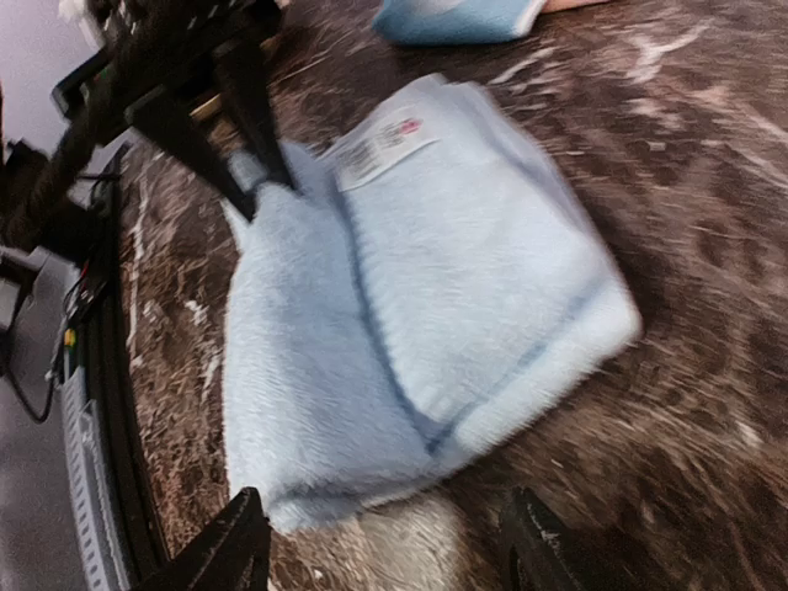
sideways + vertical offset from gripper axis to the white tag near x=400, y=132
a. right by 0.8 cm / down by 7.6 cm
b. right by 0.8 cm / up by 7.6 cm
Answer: b
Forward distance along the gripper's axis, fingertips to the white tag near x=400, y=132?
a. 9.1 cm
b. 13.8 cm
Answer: b
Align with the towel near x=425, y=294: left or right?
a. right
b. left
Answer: a
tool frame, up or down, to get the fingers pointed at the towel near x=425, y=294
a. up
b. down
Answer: a
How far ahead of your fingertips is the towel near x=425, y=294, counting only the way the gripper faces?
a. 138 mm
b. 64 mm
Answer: b
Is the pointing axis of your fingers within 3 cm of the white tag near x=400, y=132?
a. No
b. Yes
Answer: a
